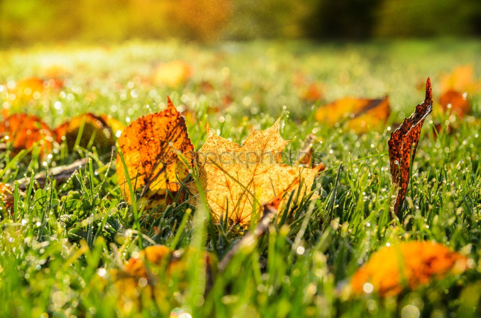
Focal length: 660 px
[INFO] nearest to cam (the spot at pixel (169, 139)|the spot at pixel (415, 250)): The spot at pixel (415, 250).
[INFO] farther item, the spot at pixel (45, 159) vs the yellow maple leaf at (246, 174): The spot at pixel (45, 159).
[INFO] the orange leaf fragment at (407, 145) distance from lens: 39.0 cm.
